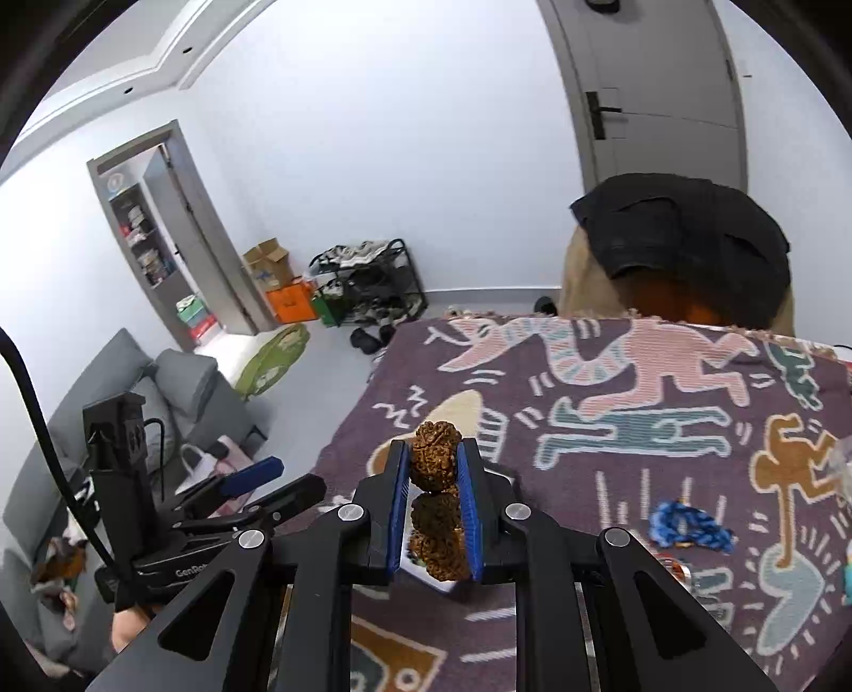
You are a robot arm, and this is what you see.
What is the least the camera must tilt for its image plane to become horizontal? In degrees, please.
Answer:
54
